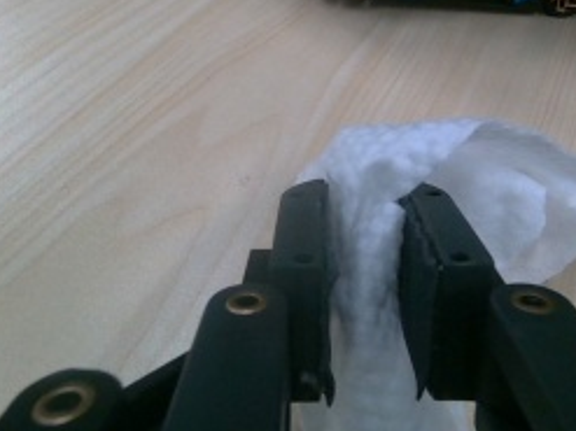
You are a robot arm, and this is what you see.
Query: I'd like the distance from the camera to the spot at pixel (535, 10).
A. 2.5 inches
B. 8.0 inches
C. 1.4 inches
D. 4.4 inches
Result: B. 8.0 inches
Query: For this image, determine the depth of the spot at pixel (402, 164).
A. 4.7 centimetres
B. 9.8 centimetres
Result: B. 9.8 centimetres
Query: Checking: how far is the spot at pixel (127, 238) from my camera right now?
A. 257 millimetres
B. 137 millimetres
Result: B. 137 millimetres
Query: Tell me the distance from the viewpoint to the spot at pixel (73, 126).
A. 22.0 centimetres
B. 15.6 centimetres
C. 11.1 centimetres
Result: B. 15.6 centimetres
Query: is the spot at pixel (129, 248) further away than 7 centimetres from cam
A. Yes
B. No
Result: A. Yes
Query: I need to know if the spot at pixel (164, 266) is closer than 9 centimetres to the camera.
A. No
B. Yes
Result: A. No
